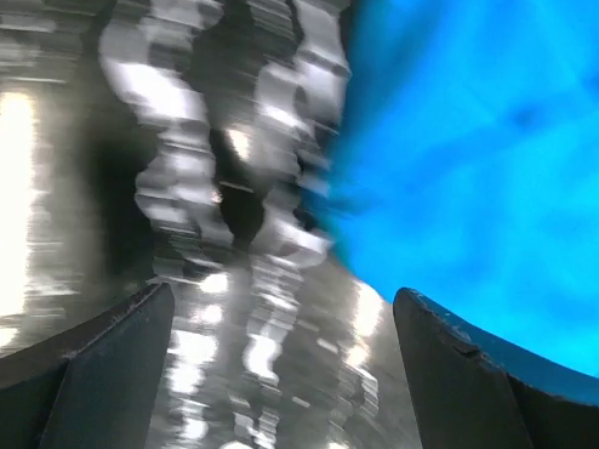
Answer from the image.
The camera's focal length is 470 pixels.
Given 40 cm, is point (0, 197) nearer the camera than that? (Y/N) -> Y.
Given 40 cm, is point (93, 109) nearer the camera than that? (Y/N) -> Y.
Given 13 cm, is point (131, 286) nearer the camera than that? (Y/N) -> N.
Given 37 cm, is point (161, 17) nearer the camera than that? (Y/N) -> Y.
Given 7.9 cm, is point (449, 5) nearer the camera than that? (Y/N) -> N.
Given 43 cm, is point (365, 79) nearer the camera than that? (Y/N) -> Y.
